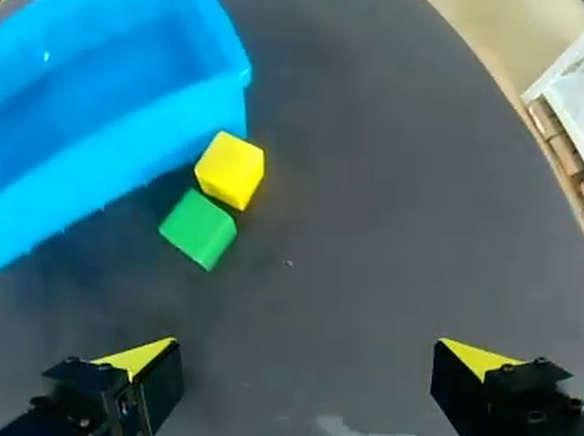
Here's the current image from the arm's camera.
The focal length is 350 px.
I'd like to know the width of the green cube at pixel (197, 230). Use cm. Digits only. 3.7
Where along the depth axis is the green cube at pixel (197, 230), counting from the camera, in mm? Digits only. 178
